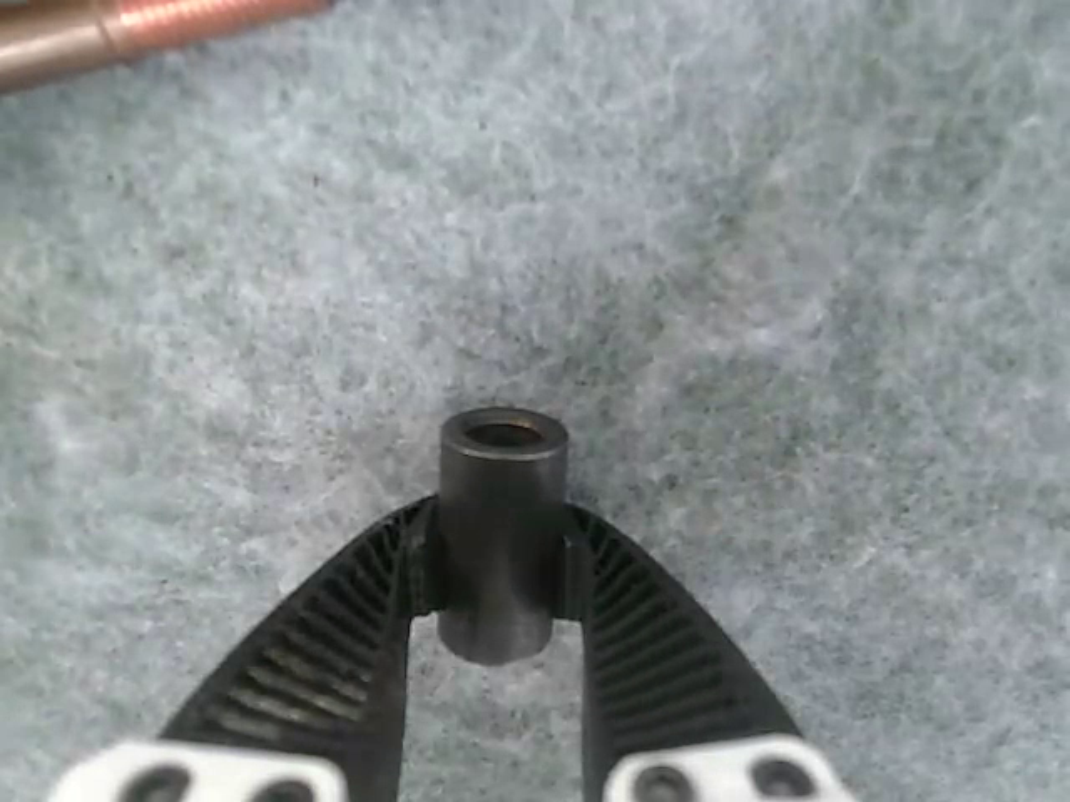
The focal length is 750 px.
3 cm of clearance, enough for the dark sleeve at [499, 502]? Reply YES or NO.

YES

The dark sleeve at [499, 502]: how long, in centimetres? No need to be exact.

Roughly 4 cm.

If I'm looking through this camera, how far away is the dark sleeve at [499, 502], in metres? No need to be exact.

I'd say 0.11 m.

